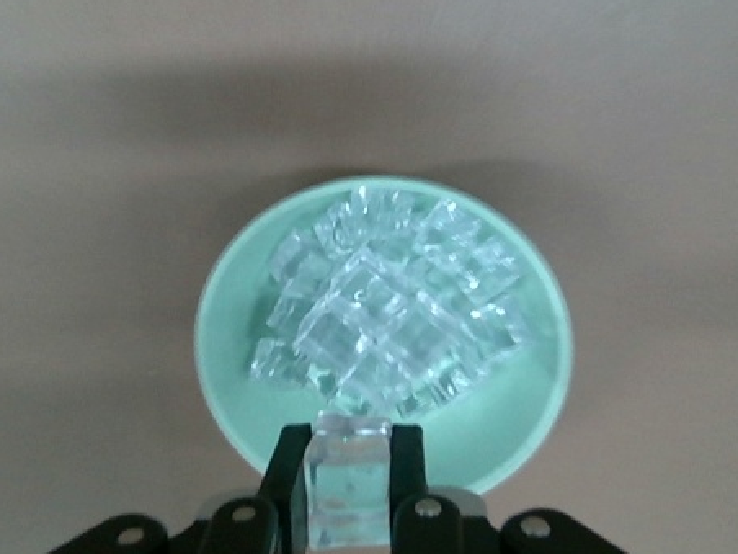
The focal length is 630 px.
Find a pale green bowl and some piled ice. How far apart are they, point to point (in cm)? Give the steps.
Pale green bowl: at (480, 438), depth ~ 25.1 cm
Piled ice: at (394, 316), depth ~ 25.1 cm
Difference in the image plane ~ 6.0 cm
Depth difference = 25.1 - 25.1 = 0.0 cm
Total distance = sqrt(difference in the image plane**2 + depth difference**2) = sqrt(6.0**2 + 0.0**2) = 6.0 cm
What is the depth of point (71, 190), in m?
0.271
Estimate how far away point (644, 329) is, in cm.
27.6
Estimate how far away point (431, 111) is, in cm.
25.4
